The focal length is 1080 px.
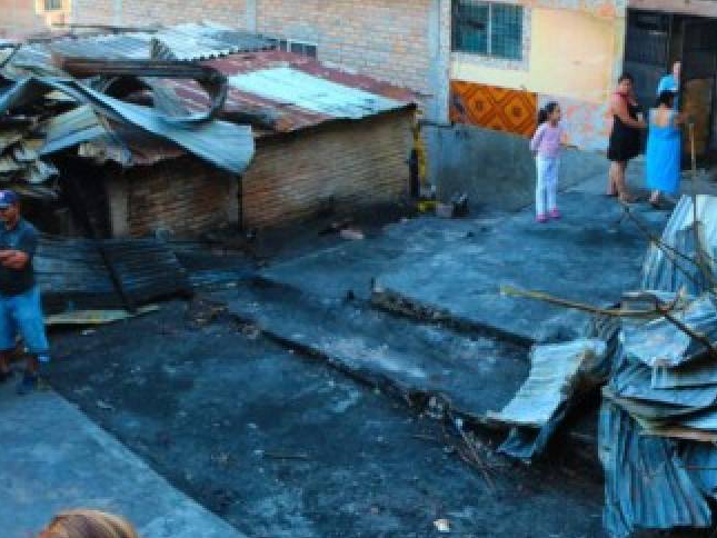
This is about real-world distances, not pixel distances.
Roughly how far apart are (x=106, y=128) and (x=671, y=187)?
640 centimetres

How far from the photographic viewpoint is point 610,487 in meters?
6.76

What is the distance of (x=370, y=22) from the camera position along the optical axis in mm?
20080

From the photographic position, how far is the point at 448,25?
19.1 meters

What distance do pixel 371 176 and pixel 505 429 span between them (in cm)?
714

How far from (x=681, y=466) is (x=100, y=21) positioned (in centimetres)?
2138

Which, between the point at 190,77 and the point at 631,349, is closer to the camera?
the point at 631,349

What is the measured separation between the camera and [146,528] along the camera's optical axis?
22.6 ft

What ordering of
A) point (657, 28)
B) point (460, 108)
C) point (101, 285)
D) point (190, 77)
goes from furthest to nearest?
point (460, 108) → point (657, 28) → point (190, 77) → point (101, 285)

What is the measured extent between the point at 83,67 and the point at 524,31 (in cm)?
820

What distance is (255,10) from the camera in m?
21.7

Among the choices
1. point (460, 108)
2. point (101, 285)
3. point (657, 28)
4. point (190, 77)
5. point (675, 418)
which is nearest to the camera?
point (675, 418)

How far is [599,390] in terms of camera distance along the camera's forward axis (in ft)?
25.3

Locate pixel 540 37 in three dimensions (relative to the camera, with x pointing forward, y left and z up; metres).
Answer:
(17.71, -3.02, 3.83)

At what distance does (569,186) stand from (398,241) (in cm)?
508

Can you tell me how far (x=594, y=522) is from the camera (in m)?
6.89

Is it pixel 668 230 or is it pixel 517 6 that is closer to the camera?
pixel 668 230

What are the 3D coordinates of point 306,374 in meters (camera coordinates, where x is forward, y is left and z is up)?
(9.10, 0.44, -0.89)

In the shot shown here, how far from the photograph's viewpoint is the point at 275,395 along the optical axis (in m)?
8.75

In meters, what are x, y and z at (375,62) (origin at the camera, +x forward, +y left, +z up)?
(20.39, -0.32, 3.90)

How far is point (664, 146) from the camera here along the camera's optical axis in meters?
12.2

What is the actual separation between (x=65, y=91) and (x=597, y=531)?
713cm

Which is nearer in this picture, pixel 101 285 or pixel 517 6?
pixel 101 285
